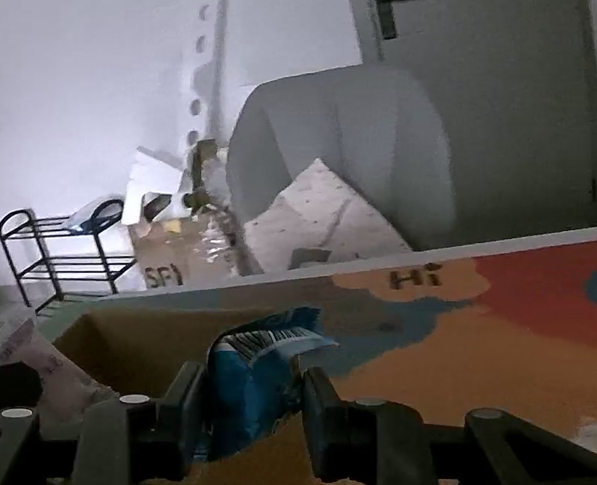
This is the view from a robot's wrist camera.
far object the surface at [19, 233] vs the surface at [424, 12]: the surface at [19, 233]
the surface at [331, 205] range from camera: 112.3cm
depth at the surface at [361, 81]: 114.3cm
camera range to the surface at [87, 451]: 7.4cm
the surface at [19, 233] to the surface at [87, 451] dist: 252.7cm
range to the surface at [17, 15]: 194.3cm
